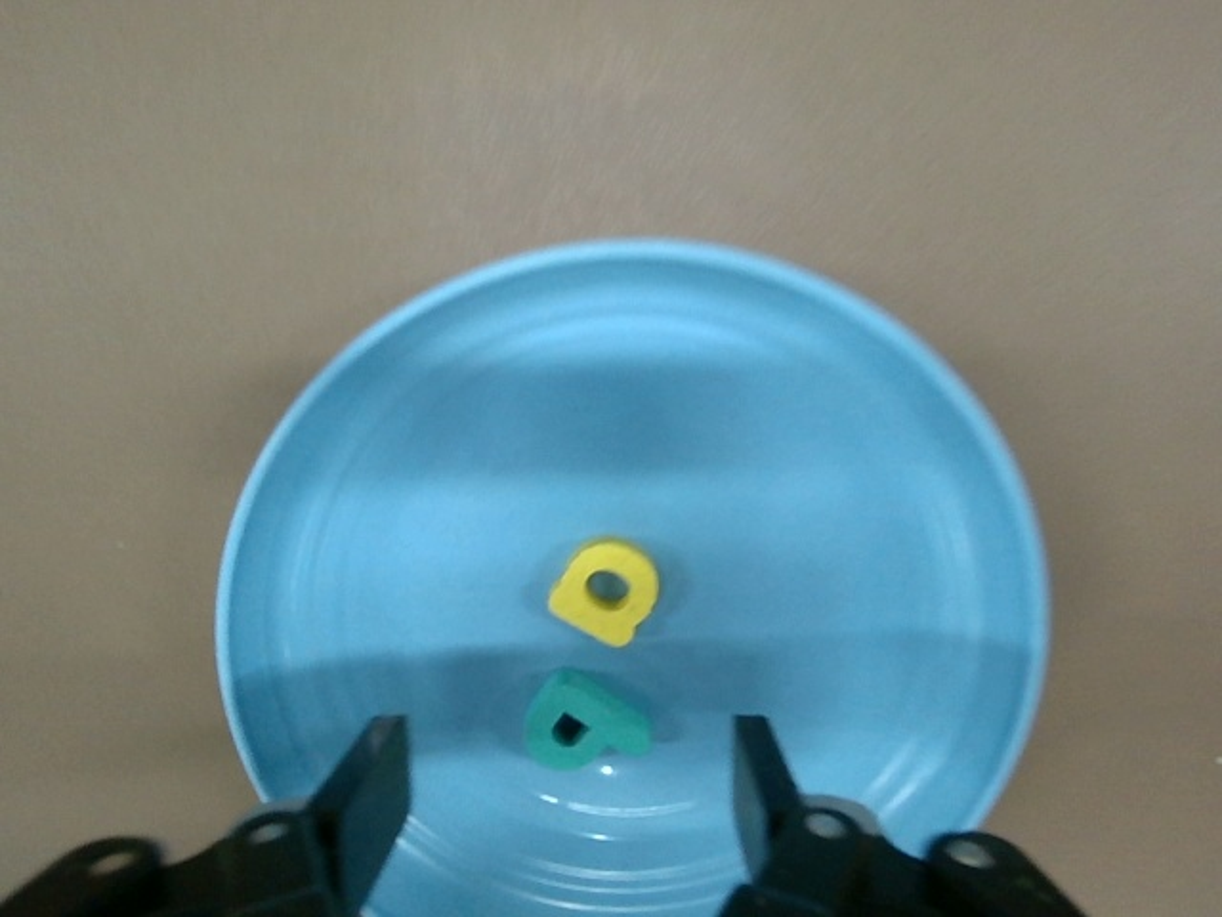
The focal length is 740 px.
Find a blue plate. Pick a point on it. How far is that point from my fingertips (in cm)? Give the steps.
Where the fingertips would meet: pixel (570, 746), depth ≈ 16.4 cm
Blue plate: pixel (382, 440), depth ≈ 17.4 cm
Forward = object depth - fingertip depth = 17.4 - 16.4 = 1.0 cm
Right of the fingertips ≈ -4.5 cm
Down from the fingertips ≈ -6.8 cm
Straight-line distance = √(forward² + right² + down²) = √(1.0² + (-4.5)² + (-6.8)²) = 8.2 cm
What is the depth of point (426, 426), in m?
0.175
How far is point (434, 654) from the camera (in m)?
0.192
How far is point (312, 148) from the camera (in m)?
0.171
